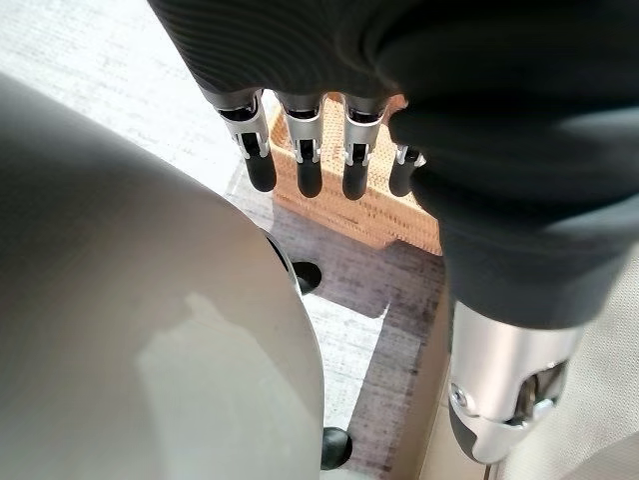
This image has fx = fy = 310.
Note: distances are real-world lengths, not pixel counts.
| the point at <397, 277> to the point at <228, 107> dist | 601 millimeters |
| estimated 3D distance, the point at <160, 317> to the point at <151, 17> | 893 millimeters |
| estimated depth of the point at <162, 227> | 69 millimeters |
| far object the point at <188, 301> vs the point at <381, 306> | the point at <381, 306> |
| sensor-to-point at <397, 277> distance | 675 millimeters |
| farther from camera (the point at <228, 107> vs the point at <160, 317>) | the point at <228, 107> |
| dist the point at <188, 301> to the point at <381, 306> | 607 millimeters |
